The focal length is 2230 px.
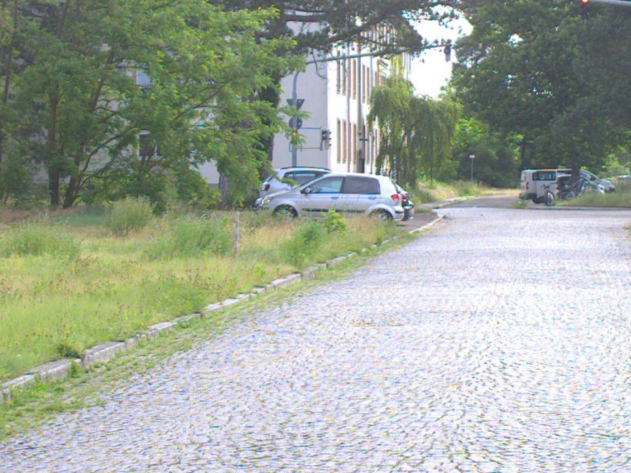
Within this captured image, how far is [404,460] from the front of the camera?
11409mm

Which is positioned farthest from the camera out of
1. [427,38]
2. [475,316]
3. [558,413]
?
[427,38]

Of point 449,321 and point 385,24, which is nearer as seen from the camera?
point 449,321

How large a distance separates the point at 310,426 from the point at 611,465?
249cm

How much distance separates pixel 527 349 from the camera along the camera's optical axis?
18.4m

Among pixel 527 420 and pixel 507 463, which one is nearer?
pixel 507 463

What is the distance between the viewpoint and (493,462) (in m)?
11.1

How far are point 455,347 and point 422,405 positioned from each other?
5256 mm

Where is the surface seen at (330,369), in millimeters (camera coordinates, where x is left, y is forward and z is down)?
(-116, 17073, 1010)

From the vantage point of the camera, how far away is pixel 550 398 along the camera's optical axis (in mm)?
14255

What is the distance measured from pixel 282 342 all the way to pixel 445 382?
15.1 ft

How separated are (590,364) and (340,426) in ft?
14.0

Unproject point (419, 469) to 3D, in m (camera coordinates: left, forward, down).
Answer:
(-0.51, 10.84, 1.13)

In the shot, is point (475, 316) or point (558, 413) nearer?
point (558, 413)

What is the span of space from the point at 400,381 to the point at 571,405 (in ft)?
7.75

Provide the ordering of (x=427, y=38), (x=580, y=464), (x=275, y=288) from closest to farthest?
(x=580, y=464) → (x=275, y=288) → (x=427, y=38)

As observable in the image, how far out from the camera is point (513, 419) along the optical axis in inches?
513

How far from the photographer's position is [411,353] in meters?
18.7

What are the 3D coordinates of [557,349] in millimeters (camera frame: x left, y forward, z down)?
(-1994, 18373, 926)

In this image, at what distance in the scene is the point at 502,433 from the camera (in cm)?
1230

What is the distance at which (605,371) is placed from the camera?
53.7ft

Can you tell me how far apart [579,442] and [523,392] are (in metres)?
2.78

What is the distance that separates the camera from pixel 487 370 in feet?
53.6
